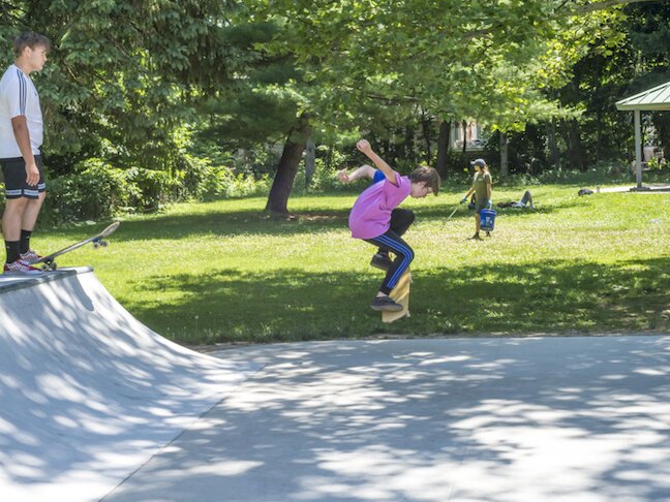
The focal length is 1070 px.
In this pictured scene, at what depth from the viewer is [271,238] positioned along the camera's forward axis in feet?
83.4

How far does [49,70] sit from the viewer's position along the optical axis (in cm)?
1692

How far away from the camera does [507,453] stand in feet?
18.9

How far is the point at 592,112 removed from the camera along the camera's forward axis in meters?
54.8

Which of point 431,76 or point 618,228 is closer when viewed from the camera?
point 431,76

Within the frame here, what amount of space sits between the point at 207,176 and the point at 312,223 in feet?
58.9

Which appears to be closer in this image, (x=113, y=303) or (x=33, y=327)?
(x=33, y=327)

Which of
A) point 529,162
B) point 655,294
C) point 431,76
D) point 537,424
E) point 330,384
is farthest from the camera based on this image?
point 529,162

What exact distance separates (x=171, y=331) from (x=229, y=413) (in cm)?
503

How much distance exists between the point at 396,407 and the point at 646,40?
140 ft

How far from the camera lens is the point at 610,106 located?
177ft

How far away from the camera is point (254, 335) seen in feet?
36.4

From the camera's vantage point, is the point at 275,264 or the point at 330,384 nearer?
the point at 330,384

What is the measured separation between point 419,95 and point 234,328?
826 inches

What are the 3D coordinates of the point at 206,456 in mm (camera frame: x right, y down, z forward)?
(-712, 1135, 5958)

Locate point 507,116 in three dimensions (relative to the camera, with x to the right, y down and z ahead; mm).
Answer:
(4099, -3213, 25500)

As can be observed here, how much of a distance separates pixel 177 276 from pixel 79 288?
30.2 feet

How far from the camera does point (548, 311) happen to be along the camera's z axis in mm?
12435

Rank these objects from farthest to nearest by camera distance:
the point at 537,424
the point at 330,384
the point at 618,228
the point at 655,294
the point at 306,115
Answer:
the point at 306,115 > the point at 618,228 > the point at 655,294 > the point at 330,384 > the point at 537,424

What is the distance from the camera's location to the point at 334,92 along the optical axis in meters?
15.3

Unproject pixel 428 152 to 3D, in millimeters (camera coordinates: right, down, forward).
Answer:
(5159, -5444, 59121)

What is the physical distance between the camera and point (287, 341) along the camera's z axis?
10.8m

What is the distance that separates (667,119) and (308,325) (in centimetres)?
4490
